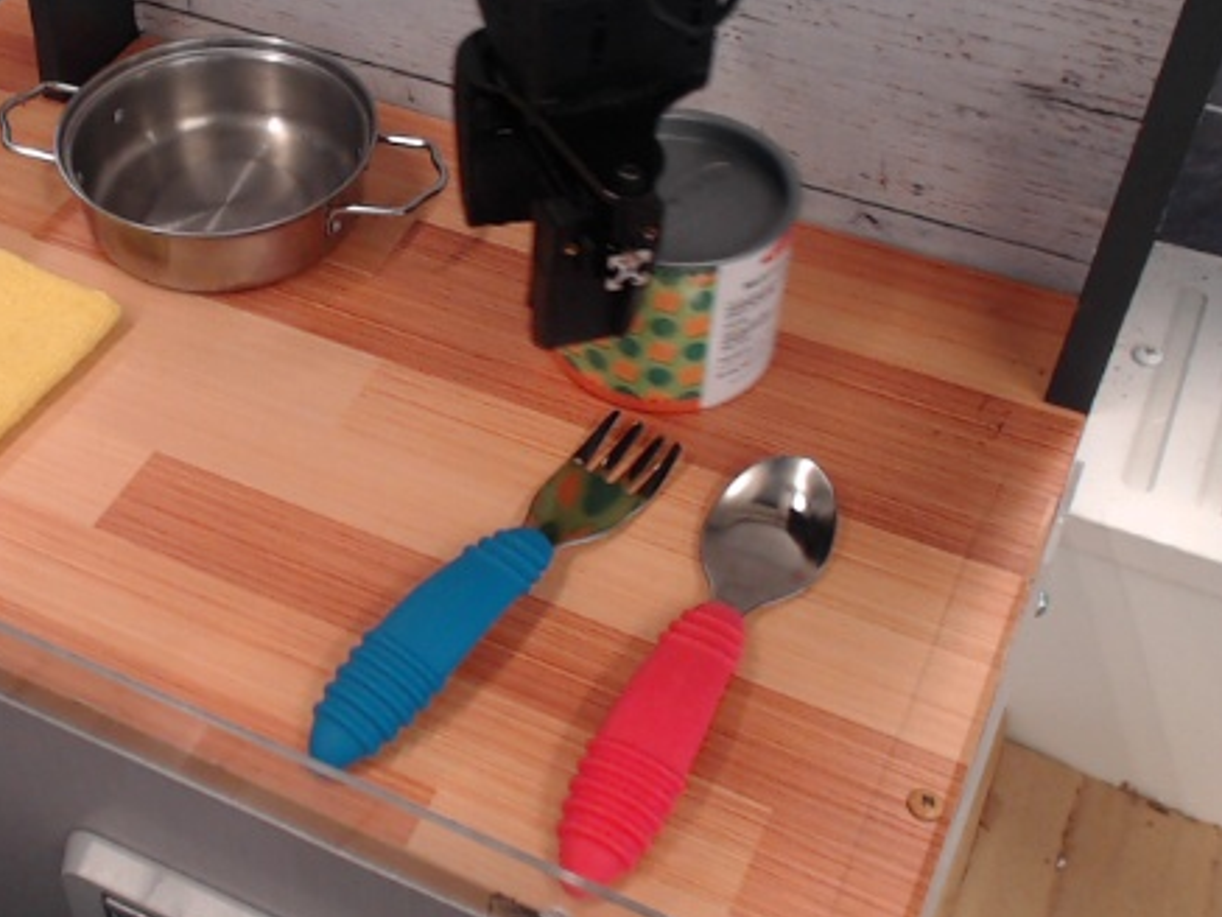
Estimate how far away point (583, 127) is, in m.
0.399
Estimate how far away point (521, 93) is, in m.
0.411
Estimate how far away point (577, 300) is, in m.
0.429
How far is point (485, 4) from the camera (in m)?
0.440
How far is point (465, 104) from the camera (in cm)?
45.3
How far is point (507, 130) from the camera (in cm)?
46.6
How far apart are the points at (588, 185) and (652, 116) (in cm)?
2.3
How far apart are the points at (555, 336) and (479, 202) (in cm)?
6.1
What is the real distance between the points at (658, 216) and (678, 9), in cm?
4.8
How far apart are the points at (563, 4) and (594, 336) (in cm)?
9.1
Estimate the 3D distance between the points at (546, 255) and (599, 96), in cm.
4.0
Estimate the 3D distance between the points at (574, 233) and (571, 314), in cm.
3.6
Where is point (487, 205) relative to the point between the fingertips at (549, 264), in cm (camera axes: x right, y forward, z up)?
-1.6, 1.4, 1.8
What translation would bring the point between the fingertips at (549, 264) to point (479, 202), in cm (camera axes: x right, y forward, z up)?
-1.8, 1.3, 1.8
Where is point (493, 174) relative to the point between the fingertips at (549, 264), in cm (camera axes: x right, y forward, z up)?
-1.5, 0.7, 2.5
